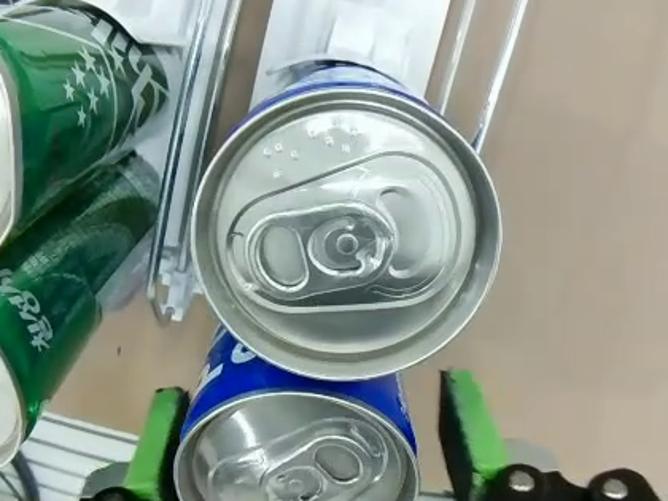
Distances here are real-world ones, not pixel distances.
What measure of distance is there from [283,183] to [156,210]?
14.3 centimetres

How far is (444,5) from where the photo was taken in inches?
8.02

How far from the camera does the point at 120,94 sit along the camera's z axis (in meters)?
0.136

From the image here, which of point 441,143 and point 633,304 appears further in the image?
point 633,304

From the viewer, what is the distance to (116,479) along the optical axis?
0.107m

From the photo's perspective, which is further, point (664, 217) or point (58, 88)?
point (664, 217)

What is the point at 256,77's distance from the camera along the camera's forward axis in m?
0.211

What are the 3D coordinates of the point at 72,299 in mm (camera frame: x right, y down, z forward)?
(-66, 12, 134)

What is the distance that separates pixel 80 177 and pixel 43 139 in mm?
34

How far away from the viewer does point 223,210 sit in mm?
91

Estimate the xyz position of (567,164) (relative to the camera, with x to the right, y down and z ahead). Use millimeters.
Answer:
(100, -37, 233)

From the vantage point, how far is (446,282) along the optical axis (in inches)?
3.81

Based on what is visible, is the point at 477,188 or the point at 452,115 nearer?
the point at 477,188

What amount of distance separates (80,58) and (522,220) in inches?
7.50

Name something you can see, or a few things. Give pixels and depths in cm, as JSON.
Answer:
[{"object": "blue can", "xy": [299, 471], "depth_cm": 11.0}]

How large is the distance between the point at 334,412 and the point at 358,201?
0.042m

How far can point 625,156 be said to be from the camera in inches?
9.11

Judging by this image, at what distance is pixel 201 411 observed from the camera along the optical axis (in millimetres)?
102
